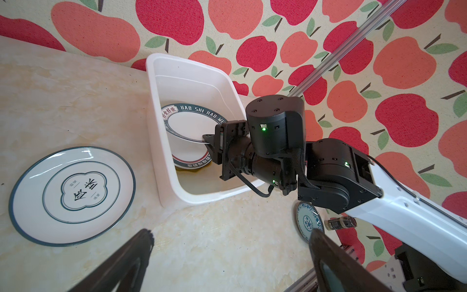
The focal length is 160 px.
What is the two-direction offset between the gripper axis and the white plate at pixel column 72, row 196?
12.1 inches left, 5.7 inches down.
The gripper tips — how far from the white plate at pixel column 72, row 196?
Approximately 15.3 inches.
